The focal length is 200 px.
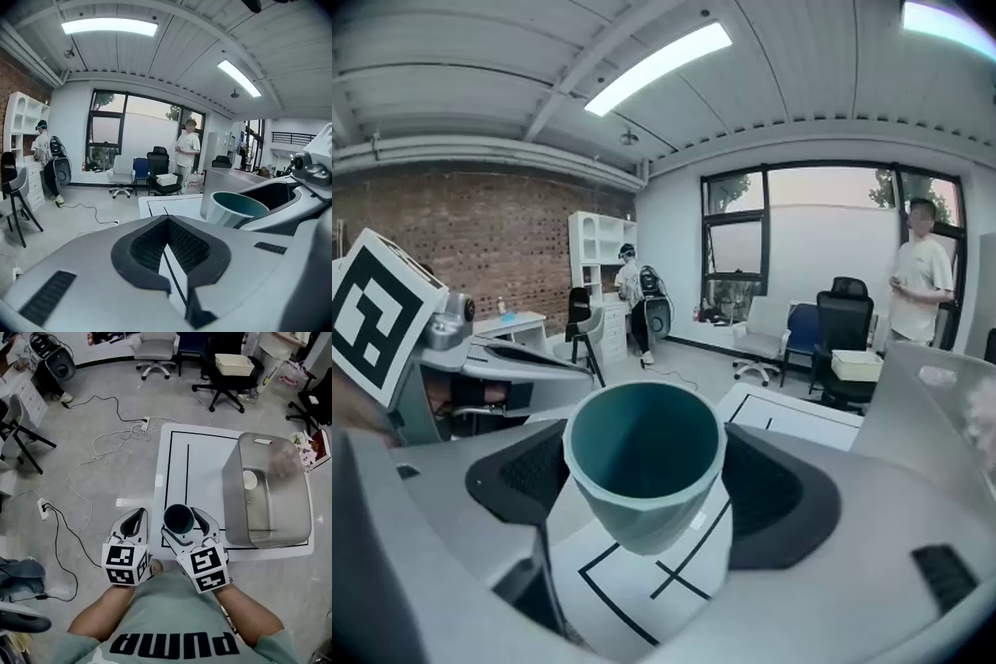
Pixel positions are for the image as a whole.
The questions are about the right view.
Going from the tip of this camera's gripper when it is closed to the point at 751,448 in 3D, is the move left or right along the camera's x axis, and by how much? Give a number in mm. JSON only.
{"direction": "right", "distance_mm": 47}

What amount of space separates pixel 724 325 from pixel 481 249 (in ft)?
10.196

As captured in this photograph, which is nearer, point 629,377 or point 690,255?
point 629,377

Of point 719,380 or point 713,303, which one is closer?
point 719,380

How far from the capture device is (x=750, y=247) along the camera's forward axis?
2.427 meters

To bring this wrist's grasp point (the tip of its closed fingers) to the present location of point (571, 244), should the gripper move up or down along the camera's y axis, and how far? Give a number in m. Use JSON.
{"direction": "up", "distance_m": 1.172}

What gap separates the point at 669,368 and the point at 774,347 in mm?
1178

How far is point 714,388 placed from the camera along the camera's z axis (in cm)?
188.1

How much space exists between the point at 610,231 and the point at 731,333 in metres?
2.194

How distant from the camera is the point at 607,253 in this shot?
2555 millimetres

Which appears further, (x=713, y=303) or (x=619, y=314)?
(x=713, y=303)

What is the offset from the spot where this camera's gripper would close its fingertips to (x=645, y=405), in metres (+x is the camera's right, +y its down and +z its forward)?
(0.007, -0.016, -0.018)

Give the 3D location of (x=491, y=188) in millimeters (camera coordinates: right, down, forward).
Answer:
(-1842, -1559, 1343)

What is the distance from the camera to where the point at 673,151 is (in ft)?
7.199

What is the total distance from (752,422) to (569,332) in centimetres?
207.2

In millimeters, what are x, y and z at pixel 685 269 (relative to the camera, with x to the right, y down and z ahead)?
(318, -917, 2773)

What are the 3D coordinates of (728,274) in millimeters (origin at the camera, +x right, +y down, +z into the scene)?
(932, -828, 2706)

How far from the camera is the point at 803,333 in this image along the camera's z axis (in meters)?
1.838

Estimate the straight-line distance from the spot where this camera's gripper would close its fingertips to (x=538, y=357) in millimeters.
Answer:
105

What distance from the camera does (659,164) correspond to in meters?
2.391

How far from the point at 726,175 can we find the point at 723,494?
128.94 inches

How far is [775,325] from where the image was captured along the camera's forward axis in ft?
6.761

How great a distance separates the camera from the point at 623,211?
2797 mm

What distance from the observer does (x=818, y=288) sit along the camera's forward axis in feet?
6.556

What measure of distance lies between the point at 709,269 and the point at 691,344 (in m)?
1.183
